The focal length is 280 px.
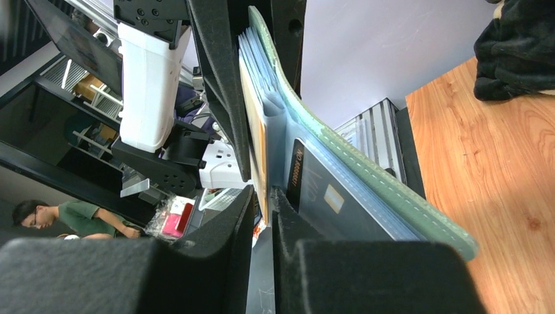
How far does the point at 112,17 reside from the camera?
1.990 ft

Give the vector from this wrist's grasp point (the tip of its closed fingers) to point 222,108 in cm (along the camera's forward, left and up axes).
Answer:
(4.7, 3.0, 5.2)

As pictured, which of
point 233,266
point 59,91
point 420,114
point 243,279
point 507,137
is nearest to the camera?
point 233,266

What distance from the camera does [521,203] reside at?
0.348 meters

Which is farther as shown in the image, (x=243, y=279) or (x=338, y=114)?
(x=338, y=114)

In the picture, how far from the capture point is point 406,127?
0.586 meters

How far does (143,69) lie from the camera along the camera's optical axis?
0.295m

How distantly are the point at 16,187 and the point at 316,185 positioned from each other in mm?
4544

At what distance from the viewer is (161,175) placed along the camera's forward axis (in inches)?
15.88

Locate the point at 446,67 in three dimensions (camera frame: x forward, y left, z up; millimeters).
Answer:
(578, -355, 183)

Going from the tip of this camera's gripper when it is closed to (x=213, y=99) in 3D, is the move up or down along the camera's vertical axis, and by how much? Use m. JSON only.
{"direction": "up", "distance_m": 0.059}

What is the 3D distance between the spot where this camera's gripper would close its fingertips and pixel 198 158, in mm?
277

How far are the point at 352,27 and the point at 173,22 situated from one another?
41.5 centimetres

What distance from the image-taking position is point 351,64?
616 millimetres

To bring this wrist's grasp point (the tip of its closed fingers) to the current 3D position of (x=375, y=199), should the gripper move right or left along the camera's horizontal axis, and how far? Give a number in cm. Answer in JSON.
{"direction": "right", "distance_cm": 3.9}

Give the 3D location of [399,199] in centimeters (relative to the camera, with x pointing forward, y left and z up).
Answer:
(8.9, -3.9, -1.4)

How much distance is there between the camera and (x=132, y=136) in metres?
0.366

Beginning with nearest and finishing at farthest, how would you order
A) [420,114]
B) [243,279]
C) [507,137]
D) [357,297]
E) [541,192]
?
1. [357,297]
2. [243,279]
3. [541,192]
4. [507,137]
5. [420,114]

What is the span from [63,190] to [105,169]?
2.544ft

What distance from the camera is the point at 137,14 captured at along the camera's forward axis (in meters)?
0.244

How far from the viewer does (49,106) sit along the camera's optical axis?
12.632ft

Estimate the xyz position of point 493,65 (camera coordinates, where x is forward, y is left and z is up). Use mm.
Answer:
(436, -343, 141)

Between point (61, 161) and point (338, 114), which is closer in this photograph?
point (338, 114)

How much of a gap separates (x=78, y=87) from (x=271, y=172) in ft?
14.935

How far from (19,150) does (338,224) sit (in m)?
4.436
